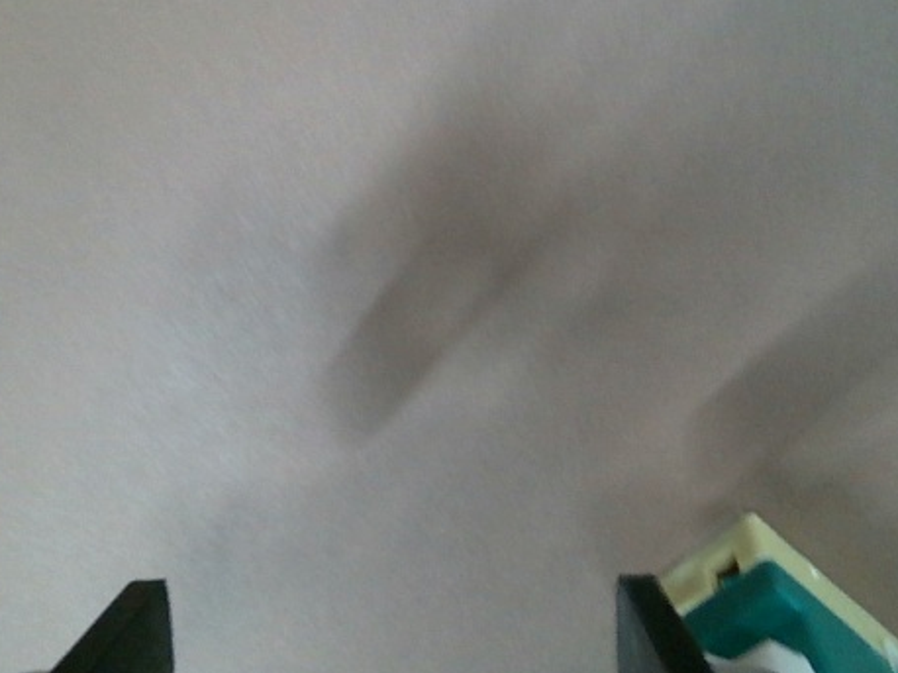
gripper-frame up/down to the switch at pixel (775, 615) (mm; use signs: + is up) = -3
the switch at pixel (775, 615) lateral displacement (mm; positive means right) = 80
